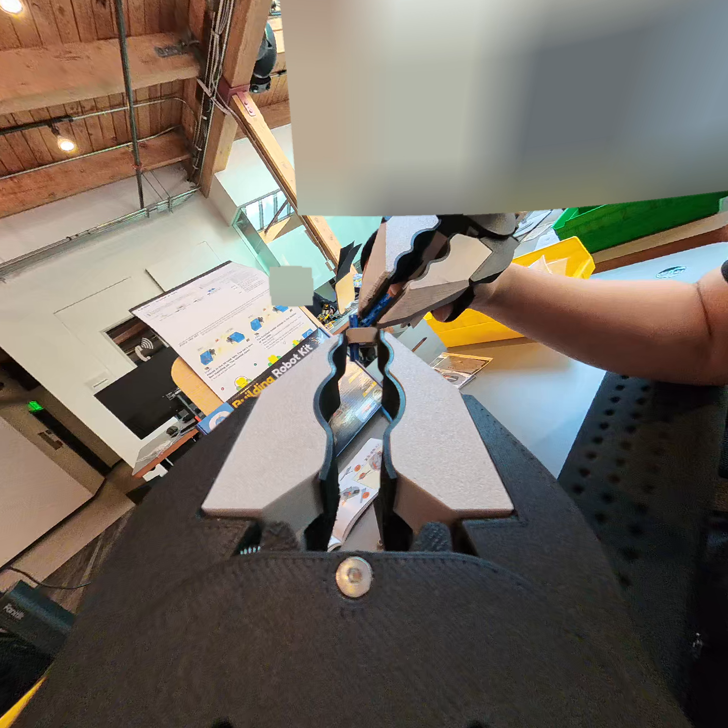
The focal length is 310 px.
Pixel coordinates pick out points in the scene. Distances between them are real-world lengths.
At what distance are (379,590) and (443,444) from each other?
38 millimetres

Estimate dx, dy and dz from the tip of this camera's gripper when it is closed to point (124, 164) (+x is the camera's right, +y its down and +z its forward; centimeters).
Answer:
(-276.5, -229.1, 337.5)

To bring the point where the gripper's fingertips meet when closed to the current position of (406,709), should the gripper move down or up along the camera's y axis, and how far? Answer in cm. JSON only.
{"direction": "down", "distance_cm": 5.7}

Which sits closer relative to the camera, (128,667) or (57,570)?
(128,667)

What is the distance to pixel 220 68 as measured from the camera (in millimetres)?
2762

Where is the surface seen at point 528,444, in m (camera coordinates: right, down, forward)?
(0.211, 0.103, 0.392)

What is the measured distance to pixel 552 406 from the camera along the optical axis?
422 mm

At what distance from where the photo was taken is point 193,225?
442.9 centimetres

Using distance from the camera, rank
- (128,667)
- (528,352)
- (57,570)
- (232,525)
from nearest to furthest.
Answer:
(128,667)
(232,525)
(528,352)
(57,570)

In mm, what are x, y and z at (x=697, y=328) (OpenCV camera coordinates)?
(312, -34, 286)

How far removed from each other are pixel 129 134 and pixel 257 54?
73.47 inches

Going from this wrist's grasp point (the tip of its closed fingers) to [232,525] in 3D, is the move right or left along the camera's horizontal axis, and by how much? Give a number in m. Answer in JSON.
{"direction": "left", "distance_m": 0.026}

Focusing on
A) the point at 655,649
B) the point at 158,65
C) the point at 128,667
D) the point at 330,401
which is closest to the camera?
the point at 128,667

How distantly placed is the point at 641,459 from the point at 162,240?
5274mm

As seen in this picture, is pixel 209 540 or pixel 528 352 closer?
pixel 209 540

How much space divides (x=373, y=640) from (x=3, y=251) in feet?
17.564

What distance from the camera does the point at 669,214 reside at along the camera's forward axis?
64.2 cm

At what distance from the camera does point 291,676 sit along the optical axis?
4.1cm

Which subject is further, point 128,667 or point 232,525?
point 232,525

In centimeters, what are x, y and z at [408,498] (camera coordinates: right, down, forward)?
(1.0, 3.0, 6.9)

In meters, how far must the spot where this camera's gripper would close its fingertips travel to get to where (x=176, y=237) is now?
5.232

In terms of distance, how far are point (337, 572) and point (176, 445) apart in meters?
1.850

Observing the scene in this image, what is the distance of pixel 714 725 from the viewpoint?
0.166m

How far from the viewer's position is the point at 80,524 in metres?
4.613

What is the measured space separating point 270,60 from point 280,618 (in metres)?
4.135

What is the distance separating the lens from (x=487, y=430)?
0.270 feet

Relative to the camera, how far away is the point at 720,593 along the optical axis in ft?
0.629
